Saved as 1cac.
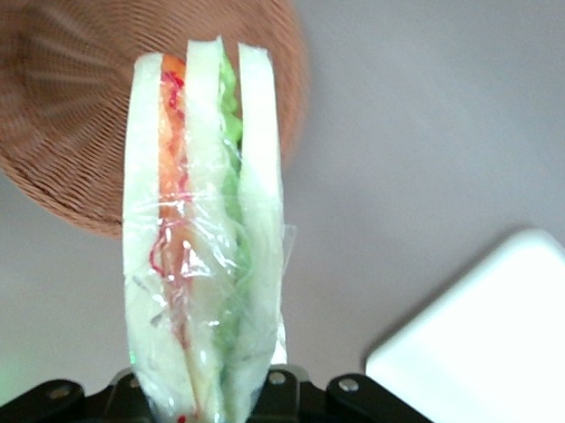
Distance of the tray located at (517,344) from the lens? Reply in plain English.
It's roughly 0.526 metres from the lens.
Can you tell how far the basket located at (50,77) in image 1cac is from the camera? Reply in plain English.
0.394 metres.
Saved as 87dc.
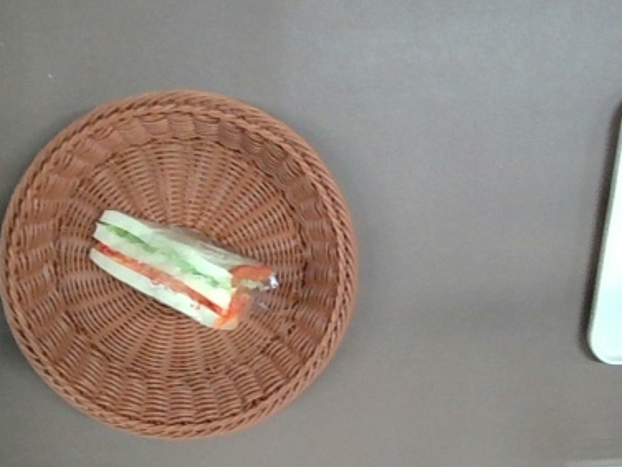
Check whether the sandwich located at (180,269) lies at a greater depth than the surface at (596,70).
No
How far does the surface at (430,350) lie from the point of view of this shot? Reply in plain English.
About 0.629 metres from the camera.
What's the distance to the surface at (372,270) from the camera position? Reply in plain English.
The surface at (372,270) sits about 0.602 metres away.
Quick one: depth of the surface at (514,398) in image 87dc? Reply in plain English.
Roughly 0.655 metres.
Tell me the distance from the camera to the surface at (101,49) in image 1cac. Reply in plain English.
0.388 metres or so.
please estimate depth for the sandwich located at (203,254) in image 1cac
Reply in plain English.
About 0.122 metres.
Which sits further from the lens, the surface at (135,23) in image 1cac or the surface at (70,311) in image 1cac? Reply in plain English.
It's the surface at (70,311) in image 1cac.
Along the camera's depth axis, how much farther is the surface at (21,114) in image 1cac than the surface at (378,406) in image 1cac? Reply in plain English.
Estimated 0.292 metres.
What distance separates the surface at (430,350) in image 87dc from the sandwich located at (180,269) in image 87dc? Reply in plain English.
They're about 0.278 metres apart.
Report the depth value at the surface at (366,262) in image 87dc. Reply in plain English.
The depth is 0.600 metres.
